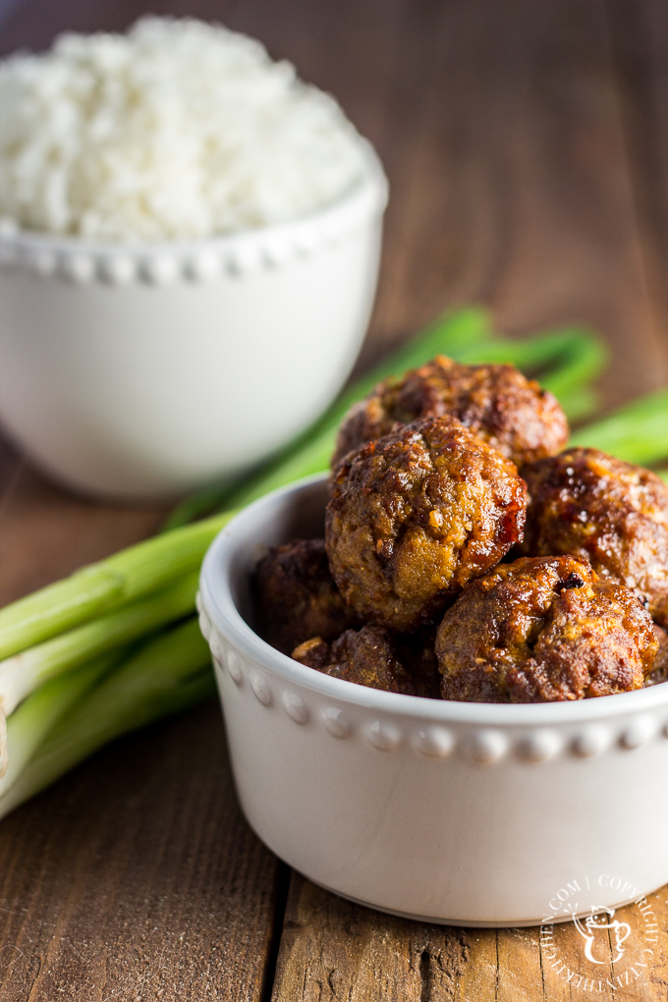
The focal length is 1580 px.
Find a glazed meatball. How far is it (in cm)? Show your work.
Pixel: (468, 403)
Endpoints: (354, 407), (564, 415)
Size in pixels = √((564 - 354)² + (415 - 407)²) = 210 px
Physical size ≈ 3.9 cm
Depth = focal length × physical size / size in pixels = 1580 × 3.9 / 210 = 29.3 cm
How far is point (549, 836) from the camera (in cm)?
25.3
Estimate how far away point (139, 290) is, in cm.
36.3
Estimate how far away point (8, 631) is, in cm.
30.5
